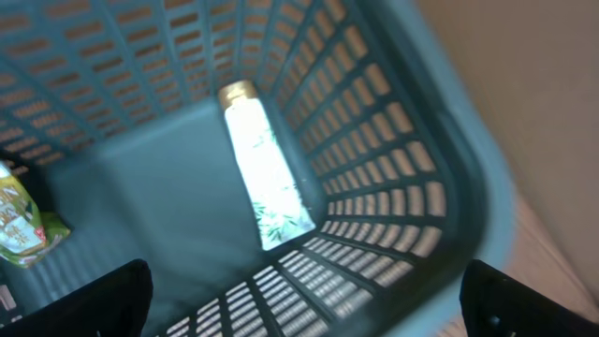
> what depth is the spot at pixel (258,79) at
39.5 cm.
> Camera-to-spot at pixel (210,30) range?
28.6 cm or so.
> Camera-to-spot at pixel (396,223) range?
Its depth is about 26.7 cm.
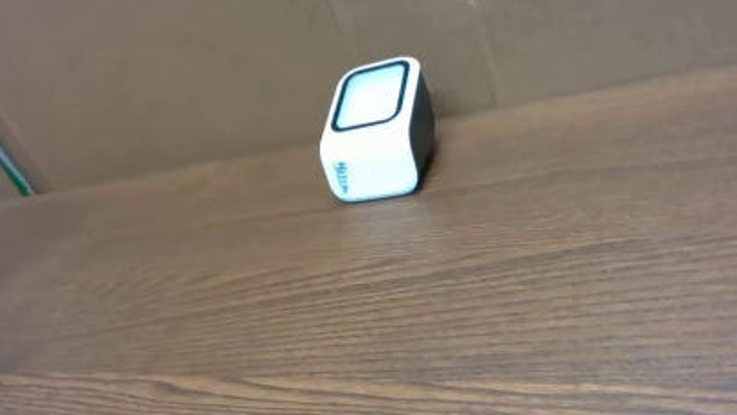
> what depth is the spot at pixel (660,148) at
45.5 cm.
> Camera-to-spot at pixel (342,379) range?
35.8 cm or so.
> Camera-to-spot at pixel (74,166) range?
Its depth is about 96.5 cm.
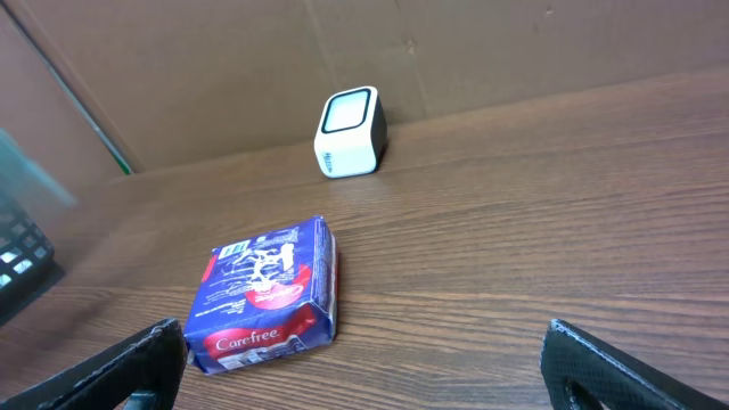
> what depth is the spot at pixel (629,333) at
23.8 cm.
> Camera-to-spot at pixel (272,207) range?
54.7 cm or so.
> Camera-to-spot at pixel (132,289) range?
Its depth is about 48.9 cm.
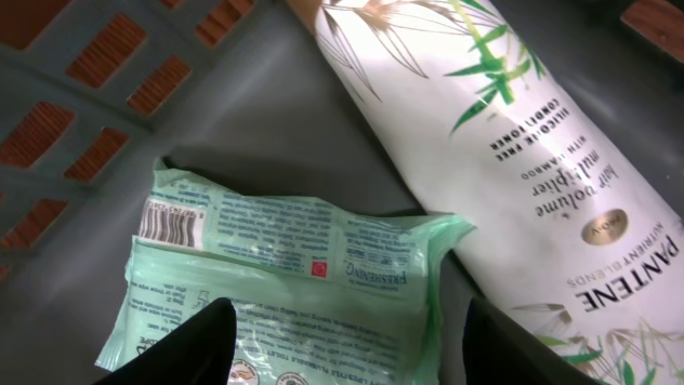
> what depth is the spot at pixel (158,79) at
13.0 cm.
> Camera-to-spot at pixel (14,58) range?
9.5 cm or so.
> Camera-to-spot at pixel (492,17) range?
Its depth is about 9.7 cm.
